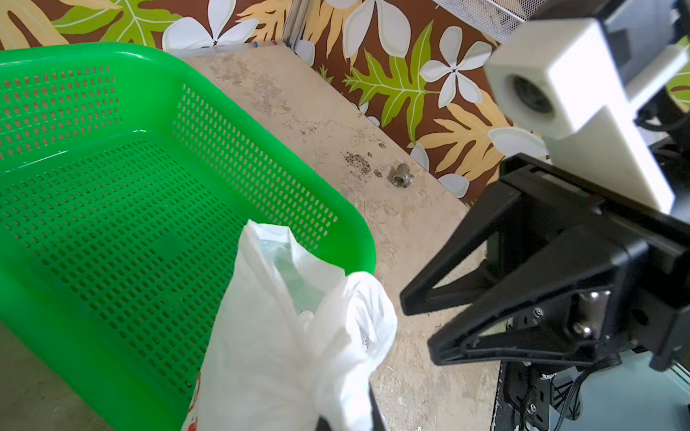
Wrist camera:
Can you tell me whether the spot at pixel x=570, y=256 or the spot at pixel x=86, y=48 is closer to the camera?
the spot at pixel x=570, y=256
What distance separates the spot at pixel x=362, y=48 from the spot at pixel x=121, y=276? Roughly is fine.
approximately 661 mm
Say the depth of the spot at pixel x=238, y=186. Roughly is fine.
approximately 410 mm
